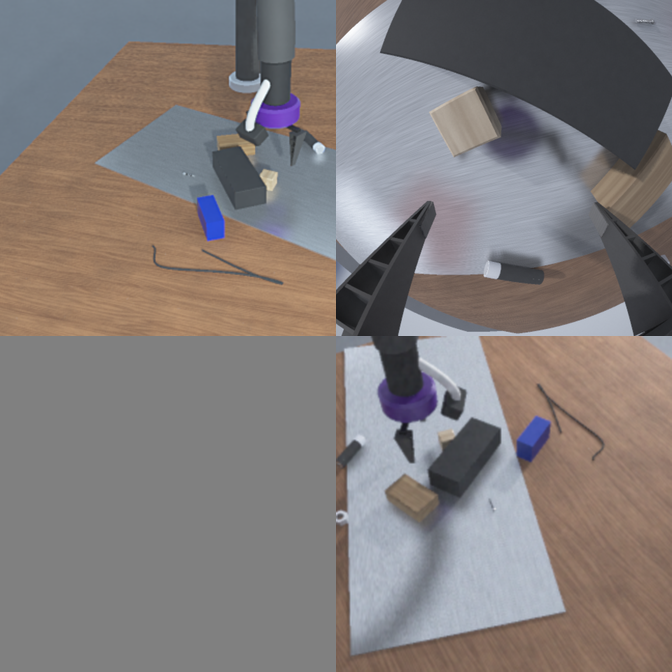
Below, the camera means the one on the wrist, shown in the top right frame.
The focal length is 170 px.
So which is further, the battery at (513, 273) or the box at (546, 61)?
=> the battery
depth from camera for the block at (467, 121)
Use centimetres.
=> roughly 7.4 centimetres
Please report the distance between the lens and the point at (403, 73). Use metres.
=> roughly 0.084 metres
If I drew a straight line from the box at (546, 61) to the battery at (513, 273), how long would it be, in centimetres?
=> roughly 17.8 centimetres
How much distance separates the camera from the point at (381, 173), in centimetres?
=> roughly 11.6 centimetres
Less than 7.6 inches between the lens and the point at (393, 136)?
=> yes
